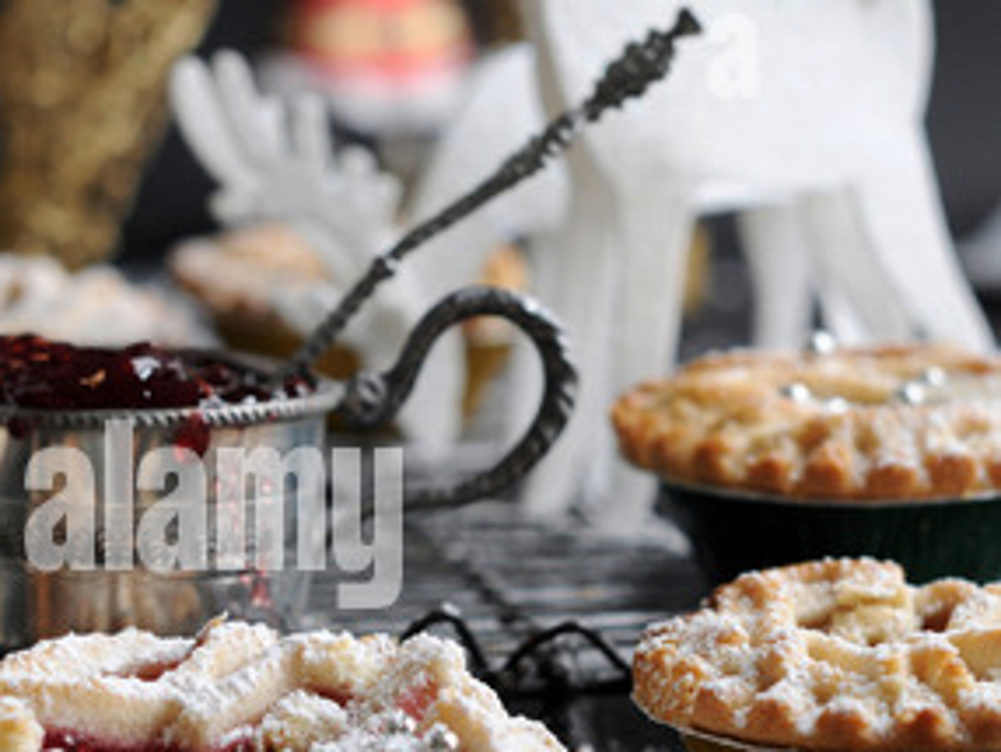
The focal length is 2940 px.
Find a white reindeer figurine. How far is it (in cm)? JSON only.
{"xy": [323, 215], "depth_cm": 65.7}
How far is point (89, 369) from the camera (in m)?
0.466
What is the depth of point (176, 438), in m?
0.462
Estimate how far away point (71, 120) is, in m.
0.797
